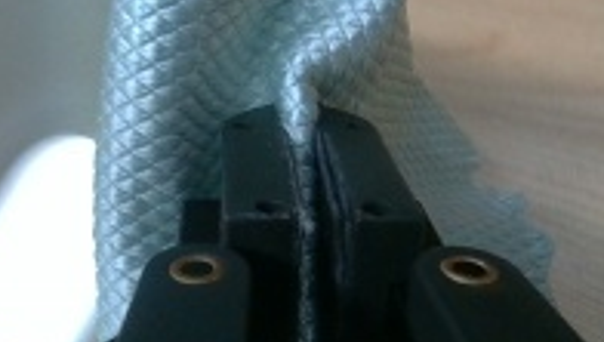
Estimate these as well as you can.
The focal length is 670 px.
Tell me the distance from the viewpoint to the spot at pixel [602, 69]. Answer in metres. 0.191 m
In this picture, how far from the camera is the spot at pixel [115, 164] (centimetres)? 9.8 cm
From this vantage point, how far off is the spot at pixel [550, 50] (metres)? 0.201 m
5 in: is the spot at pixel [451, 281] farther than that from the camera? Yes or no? no
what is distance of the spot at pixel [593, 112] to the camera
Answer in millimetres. 185 mm
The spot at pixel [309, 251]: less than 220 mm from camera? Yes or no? yes
